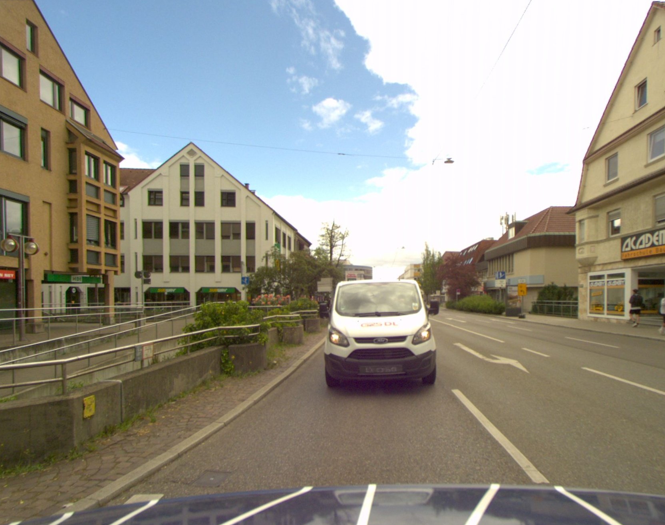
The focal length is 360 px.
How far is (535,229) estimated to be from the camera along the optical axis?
121ft

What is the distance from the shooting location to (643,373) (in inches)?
266

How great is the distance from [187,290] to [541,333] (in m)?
37.2

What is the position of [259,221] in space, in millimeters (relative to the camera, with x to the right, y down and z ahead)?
(-7041, -3935, 38392)

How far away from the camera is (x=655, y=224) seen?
16147mm

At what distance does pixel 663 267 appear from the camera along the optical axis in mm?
15418

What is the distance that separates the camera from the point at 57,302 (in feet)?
114

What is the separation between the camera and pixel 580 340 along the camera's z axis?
492 inches

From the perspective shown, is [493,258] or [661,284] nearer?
[661,284]

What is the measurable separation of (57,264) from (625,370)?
2347cm

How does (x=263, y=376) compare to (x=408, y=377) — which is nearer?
(x=408, y=377)

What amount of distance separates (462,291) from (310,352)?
4089cm

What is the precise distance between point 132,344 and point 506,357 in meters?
16.2

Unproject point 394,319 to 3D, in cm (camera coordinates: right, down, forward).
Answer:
(116, 104, 650)

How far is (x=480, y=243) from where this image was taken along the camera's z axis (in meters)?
74.8

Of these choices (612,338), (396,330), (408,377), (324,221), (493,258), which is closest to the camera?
(408,377)

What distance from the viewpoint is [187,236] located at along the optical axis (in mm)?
39208

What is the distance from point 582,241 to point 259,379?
22.6m

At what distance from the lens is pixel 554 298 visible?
30.2 m

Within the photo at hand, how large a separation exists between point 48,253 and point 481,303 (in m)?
32.6

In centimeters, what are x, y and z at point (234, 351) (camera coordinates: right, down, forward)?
(-197, 185, 757)

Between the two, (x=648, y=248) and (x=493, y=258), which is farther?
(x=493, y=258)

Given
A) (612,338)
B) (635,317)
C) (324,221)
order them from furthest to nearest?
(324,221) > (635,317) > (612,338)
